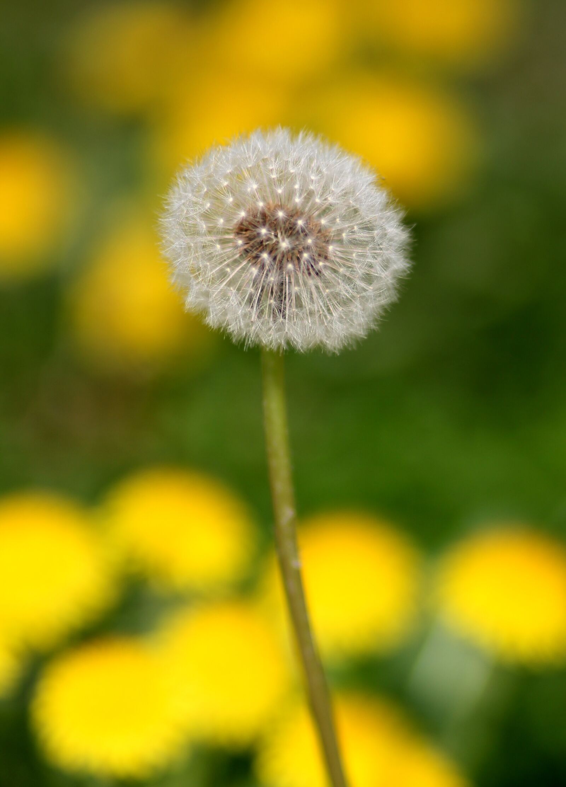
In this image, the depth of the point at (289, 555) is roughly nine inches.
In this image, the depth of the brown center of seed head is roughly nine inches.
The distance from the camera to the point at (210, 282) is nine inches.
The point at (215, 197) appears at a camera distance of nine inches.
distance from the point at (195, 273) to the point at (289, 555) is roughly two inches
